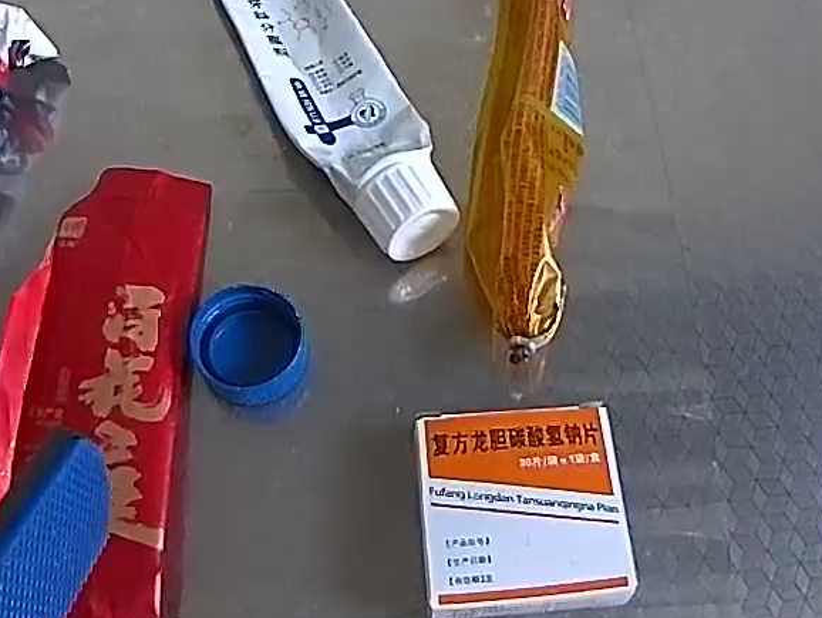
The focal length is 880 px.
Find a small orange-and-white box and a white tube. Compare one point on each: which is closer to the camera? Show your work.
Small orange-and-white box: pixel (519, 489), depth ~ 20.5 cm
White tube: pixel (322, 71), depth ~ 29.3 cm
Depths: 20.5 < 29.3
Closer to the camera: small orange-and-white box
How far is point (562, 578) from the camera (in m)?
0.192
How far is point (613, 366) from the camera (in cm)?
24.5
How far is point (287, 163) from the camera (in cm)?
27.9
